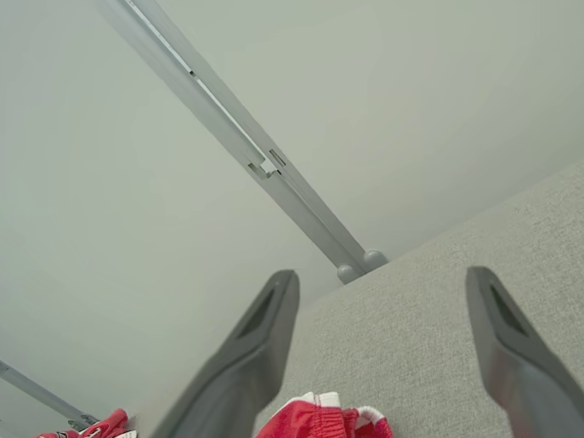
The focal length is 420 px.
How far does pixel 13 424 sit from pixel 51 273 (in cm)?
44.6

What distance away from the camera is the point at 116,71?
74.7 centimetres

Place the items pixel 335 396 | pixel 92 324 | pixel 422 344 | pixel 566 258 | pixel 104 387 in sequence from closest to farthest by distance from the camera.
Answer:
pixel 335 396 → pixel 566 258 → pixel 422 344 → pixel 92 324 → pixel 104 387

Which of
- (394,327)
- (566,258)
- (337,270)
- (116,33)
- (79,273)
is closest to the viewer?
(566,258)

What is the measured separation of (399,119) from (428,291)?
0.375 metres

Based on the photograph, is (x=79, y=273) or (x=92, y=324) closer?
(x=79, y=273)

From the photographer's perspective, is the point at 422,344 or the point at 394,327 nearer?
the point at 422,344

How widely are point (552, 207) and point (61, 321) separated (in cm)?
113.2

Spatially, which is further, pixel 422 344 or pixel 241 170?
pixel 241 170

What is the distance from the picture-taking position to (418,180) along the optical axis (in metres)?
0.705

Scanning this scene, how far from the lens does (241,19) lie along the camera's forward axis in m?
0.655

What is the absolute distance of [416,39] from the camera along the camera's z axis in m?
0.601

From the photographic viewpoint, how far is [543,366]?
2.67 inches

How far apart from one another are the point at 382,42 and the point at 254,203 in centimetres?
36.2

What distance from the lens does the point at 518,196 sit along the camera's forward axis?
0.404 m

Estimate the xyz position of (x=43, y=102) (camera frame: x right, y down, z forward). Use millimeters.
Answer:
(-419, -198, 810)

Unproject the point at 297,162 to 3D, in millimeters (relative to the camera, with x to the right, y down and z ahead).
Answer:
(14, -97, 746)

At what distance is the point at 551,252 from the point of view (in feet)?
0.971

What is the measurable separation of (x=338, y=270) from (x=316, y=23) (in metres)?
0.445

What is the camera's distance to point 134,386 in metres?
1.199

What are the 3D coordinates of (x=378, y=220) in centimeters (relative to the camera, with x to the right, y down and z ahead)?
(16.1, 0.3, 76.4)

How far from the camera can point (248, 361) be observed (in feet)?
0.270

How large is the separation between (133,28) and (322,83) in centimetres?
29.8
